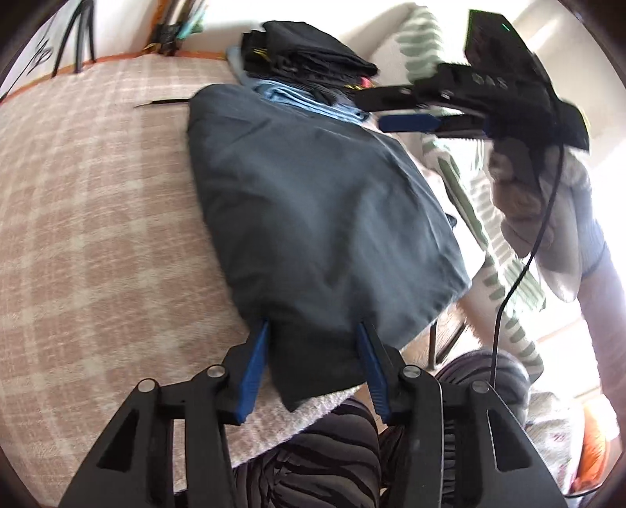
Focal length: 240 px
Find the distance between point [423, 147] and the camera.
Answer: 48.0 cm
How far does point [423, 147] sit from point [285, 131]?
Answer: 44.3 cm
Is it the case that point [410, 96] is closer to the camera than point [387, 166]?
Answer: yes
